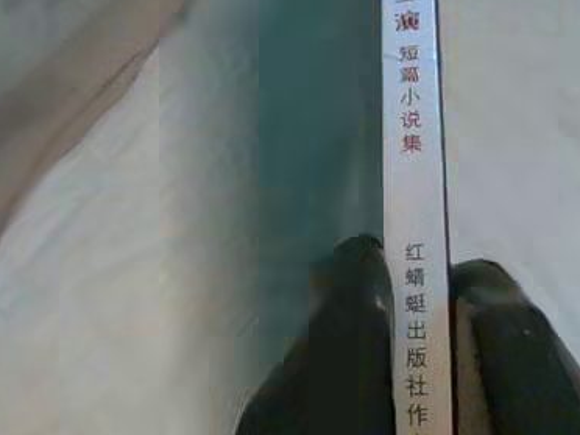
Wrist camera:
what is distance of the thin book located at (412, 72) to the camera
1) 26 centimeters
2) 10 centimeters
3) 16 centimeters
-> 2
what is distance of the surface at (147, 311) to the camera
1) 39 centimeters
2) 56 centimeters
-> 1
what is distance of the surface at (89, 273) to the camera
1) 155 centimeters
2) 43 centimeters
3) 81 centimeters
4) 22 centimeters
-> 2
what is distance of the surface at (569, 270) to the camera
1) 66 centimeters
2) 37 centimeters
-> 2
